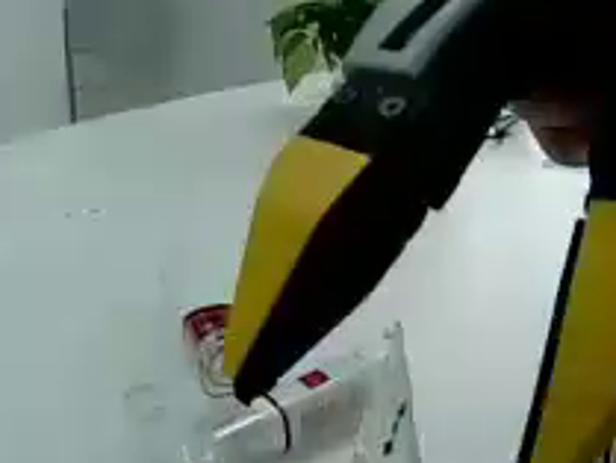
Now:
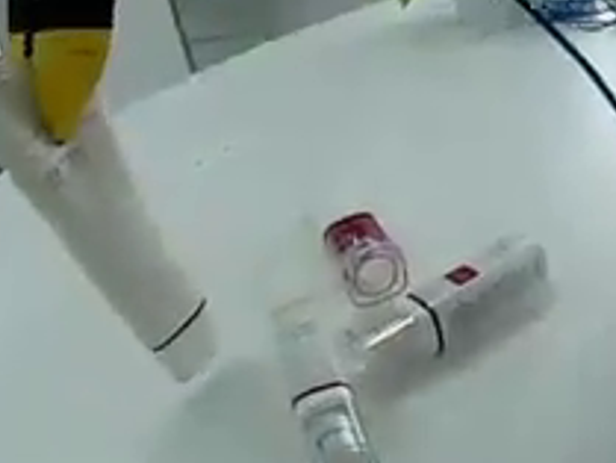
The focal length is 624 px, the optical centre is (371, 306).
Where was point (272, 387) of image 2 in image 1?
out of view
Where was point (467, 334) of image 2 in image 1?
[313, 438]
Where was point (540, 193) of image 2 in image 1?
[397, 303]
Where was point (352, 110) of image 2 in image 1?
[224, 191]
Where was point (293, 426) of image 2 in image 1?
out of view
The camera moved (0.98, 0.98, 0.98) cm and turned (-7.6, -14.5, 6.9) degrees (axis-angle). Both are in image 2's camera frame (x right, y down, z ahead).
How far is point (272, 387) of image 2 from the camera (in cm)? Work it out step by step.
Match in image 1: out of view, so can't triangulate
Depth by eye ≈ 33.2 cm
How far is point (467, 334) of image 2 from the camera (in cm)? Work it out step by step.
Match in image 1: (313, 438)
Lens distortion: small
Corrected for the turn = (313, 438) rotated by (7.6, 14.5, -6.9) degrees = (483, 351)
Shift in y = 351 - 334 = 17 px
Pixels from centre = 351 - 306 = 45 px
Depth = (focal length × move down - pixels from centre × move ahead) / shift = (624 × 0.98 - 45 × 0.98) / 17 = (611.52 - 44.1) / 17 = 567.42 / 17 = 33.4 cm
